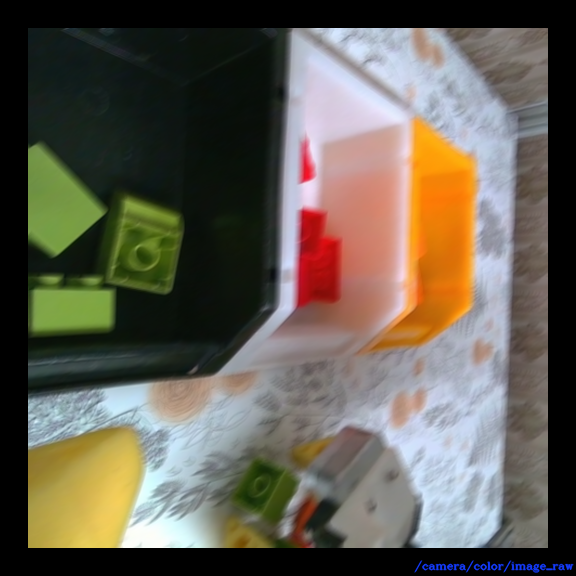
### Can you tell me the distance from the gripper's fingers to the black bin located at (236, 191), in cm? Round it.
16

